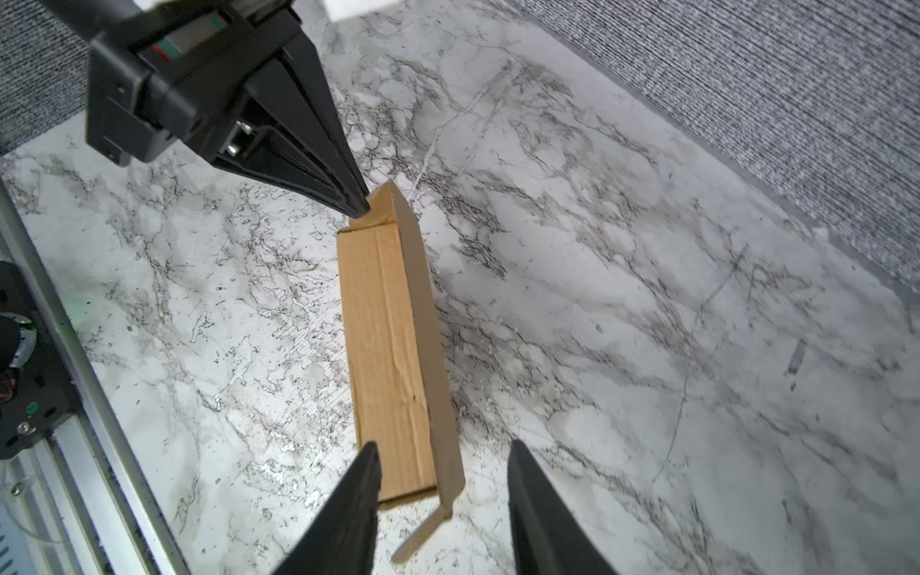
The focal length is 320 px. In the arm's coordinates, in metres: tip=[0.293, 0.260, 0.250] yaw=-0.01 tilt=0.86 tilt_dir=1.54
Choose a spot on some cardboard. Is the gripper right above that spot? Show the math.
Cardboard: at (400, 394)
Spot straight below the gripper: (446, 444)
Gap right in the image ≈ -0.025 m
Gap up in the image ≈ 0.023 m
Image right, in the arm's axes = (cos(yaw), sin(yaw)) = (cos(-0.01), sin(-0.01)) = (1.000, -0.010)
Image up, in the arm's axes = (-sin(yaw), cos(yaw)) = (0.010, 1.000)
Move = gap right · image right + gap up · image up = -0.025 · (1.000, -0.010) + 0.023 · (0.010, 1.000) = (-0.025, 0.023) m
Target = tip + move = (0.293, 0.260) + (-0.025, 0.023) = (0.268, 0.283) m
Distance to move = √((-0.025)² + 0.023²) = 0.034 m
Lined up (within 0.02 m)? 0.034 ≥ 0.02, so no
